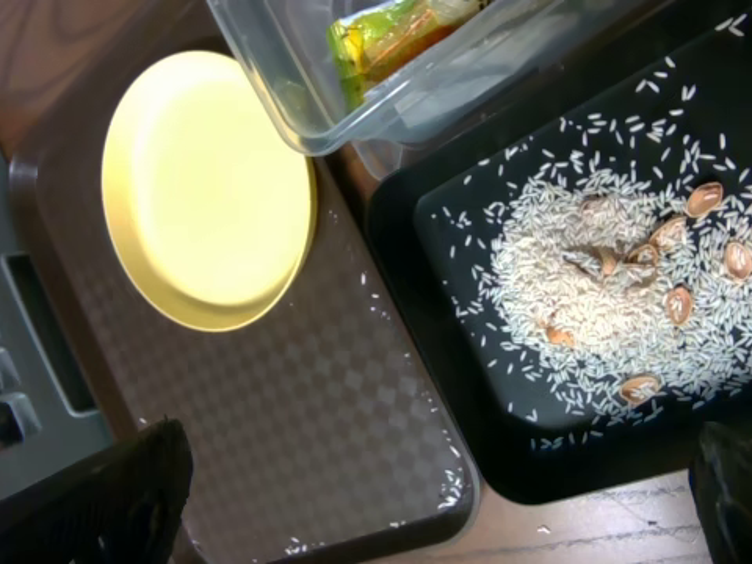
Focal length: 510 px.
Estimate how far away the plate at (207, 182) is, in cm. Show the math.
Real size ≈ 18.3 cm
Opposite edges: (127, 91), (277, 301)
Size in pixels = √((277 − 127)² + (301 − 91)²) = 258 px
Depth = focal length × real size ÷ size in pixels = 510 × 18.3 ÷ 258 = 36.2 cm
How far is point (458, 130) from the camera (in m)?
0.279
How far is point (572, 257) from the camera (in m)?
0.268
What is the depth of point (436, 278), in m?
0.303
